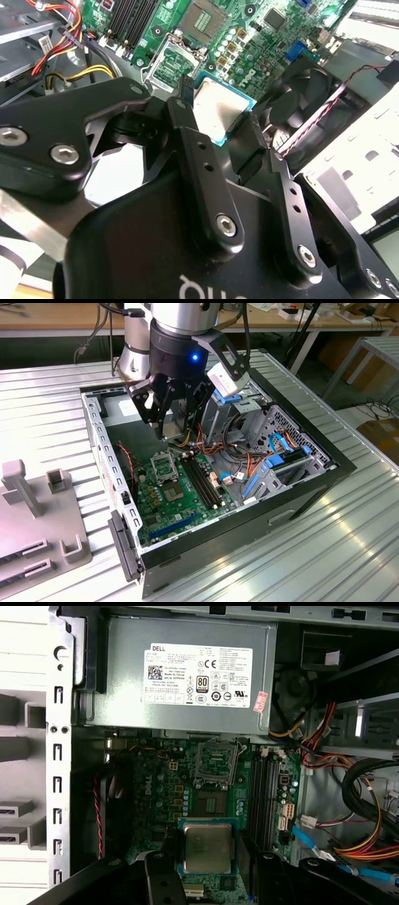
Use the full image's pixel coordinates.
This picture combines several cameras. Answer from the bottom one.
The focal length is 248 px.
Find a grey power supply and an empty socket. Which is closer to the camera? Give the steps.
Grey power supply: pixel (186, 675), depth ≈ 17.7 cm
Empty socket: pixel (212, 804), depth ≈ 33.1 cm
Depths: 17.7 < 33.1
Closer to the camera: grey power supply
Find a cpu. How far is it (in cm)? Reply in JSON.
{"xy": [208, 845], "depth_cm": 15.6}
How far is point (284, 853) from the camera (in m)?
0.34
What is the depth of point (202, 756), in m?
0.33
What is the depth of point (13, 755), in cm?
30.3
